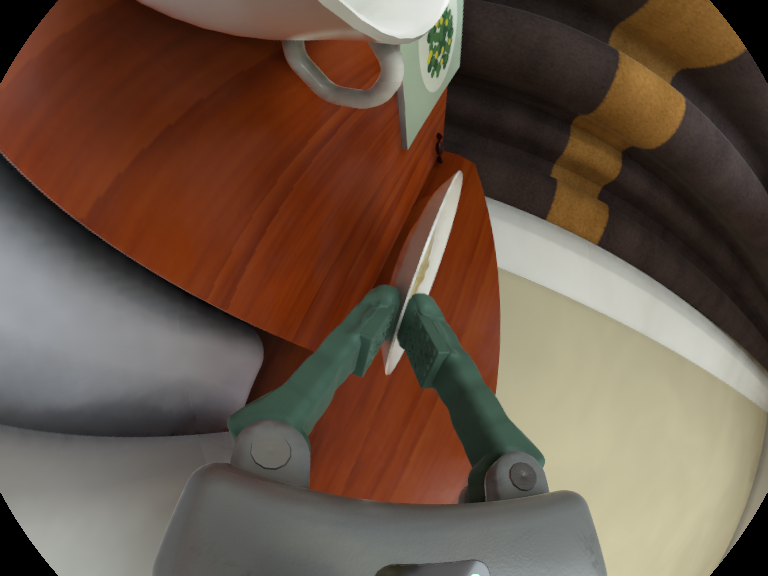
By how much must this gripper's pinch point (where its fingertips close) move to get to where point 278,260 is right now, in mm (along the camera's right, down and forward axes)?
(-66, -28, 1)

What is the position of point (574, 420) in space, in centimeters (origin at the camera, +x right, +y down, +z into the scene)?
(35.4, 24.6, 35.2)

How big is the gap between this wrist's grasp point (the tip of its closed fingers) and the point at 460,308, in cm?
21.1

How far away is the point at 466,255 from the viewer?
35.1 cm

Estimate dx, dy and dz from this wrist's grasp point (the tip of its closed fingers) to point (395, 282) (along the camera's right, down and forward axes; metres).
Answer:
(-0.002, -0.016, -0.003)

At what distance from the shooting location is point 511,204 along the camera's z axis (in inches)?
19.08

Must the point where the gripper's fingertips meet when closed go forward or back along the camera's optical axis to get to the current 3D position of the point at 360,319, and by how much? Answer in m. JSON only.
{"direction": "back", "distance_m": 0.031}

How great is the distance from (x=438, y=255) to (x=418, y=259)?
0.14 meters

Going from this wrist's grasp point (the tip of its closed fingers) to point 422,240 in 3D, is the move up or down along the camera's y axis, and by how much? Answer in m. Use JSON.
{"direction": "up", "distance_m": 0.034}

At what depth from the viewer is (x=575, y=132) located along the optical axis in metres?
0.38

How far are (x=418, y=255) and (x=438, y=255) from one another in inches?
5.58

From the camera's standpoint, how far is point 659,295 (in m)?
0.38

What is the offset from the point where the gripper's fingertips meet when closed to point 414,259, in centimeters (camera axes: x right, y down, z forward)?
(0.6, -2.6, -1.7)

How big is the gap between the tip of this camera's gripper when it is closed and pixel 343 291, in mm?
122

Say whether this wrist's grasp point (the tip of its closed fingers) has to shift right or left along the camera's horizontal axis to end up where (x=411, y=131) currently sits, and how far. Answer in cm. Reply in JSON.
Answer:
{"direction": "right", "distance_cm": 2.0}

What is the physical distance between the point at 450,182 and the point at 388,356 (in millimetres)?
97

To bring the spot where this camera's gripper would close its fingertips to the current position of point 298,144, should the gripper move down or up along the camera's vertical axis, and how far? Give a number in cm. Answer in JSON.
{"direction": "up", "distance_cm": 8.3}

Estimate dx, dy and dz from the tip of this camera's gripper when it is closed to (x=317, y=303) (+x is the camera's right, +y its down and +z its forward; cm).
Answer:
(-6.0, 0.0, 6.8)

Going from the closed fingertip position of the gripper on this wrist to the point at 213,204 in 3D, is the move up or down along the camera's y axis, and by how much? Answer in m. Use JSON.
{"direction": "up", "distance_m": 0.044}

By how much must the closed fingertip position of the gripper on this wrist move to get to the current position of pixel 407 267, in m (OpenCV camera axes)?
(0.003, -0.022, -0.013)
